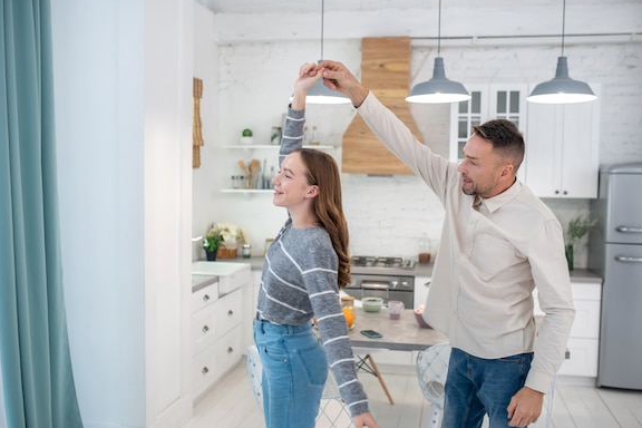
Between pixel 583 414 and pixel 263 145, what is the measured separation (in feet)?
11.5

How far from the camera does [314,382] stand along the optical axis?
2185mm

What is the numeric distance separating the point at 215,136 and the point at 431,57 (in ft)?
7.06

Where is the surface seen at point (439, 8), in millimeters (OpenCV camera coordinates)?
(1022, -1771, 5718)

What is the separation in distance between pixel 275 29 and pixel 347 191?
63.9 inches

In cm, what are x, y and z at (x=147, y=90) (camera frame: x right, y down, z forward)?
(-95, -68, 363)

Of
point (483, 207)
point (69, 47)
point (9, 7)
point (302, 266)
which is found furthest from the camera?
point (69, 47)

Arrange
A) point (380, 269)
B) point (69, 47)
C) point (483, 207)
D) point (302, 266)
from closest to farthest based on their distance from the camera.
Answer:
1. point (302, 266)
2. point (483, 207)
3. point (69, 47)
4. point (380, 269)

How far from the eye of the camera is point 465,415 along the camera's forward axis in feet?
8.31

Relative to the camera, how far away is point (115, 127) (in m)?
3.64

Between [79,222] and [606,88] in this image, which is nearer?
[79,222]

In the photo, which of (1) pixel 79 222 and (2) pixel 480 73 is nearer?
(1) pixel 79 222

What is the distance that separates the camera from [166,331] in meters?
3.96

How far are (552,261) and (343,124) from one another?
411 cm

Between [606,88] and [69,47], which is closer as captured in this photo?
[69,47]

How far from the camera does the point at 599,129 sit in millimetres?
5465

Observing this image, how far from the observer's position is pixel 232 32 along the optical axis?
613 cm

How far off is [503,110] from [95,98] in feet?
11.2

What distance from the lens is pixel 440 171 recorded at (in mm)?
2576

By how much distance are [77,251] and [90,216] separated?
0.22m

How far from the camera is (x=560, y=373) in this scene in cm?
543

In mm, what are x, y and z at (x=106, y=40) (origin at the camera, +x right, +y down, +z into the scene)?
(-1173, -947, 3614)

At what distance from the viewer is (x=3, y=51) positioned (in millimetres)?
2938
